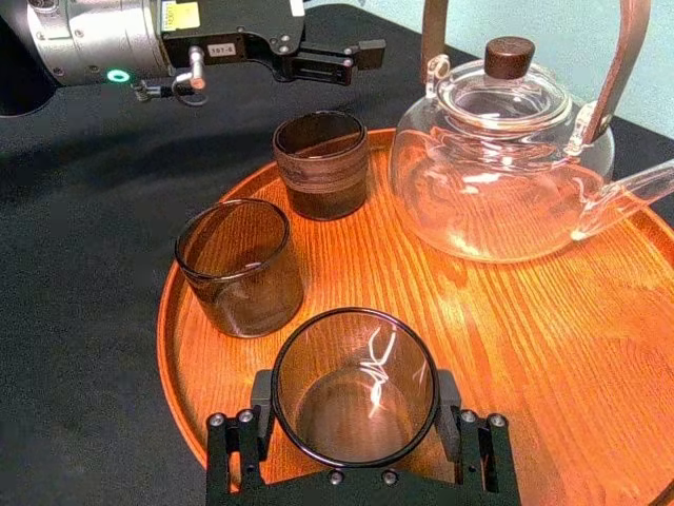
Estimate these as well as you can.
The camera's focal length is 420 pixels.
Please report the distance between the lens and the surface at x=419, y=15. 60.4 centimeters
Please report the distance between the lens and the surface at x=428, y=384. 17.2 centimeters
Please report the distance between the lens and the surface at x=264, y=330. 25.3 centimeters
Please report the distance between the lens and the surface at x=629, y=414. 20.2 centimeters
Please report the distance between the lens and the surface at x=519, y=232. 24.7 centimeters
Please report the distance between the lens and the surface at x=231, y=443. 15.2 centimeters
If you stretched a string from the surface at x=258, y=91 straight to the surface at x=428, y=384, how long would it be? 45.7 centimeters
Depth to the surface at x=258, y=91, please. 52.0 centimeters
